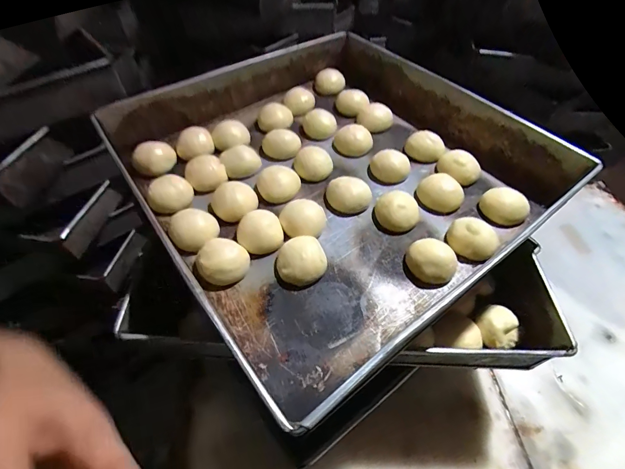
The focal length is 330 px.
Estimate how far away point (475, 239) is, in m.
0.327
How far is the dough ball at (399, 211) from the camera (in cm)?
36.9
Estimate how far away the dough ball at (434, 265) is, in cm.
32.2
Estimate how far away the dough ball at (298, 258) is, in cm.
32.4
